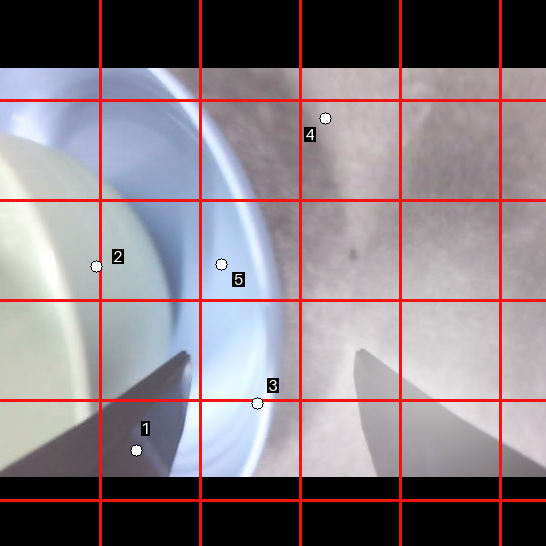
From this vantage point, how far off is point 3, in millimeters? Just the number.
154

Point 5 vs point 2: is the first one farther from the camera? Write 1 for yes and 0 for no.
1

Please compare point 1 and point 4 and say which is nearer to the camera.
point 1

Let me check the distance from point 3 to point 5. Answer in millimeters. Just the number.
52

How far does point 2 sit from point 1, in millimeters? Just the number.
59

